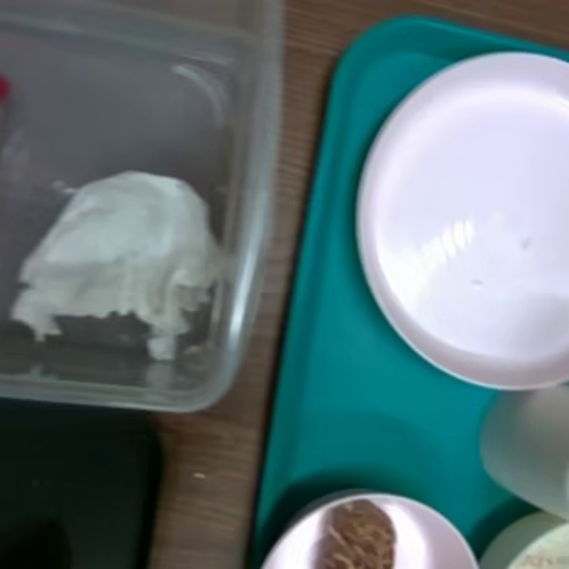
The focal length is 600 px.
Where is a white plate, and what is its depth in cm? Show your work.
Pixel: (515, 194)
Opposite edges: (515, 53), (515, 388)
Size in the image = 388 - 53 = 335 px
Real size ≈ 18.9 cm
Depth = focal length * real size / size in the image = 600 * 18.9 / 335 = 33.9 cm
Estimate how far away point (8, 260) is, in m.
0.310
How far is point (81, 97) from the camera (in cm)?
31.2
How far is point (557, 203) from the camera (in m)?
0.353
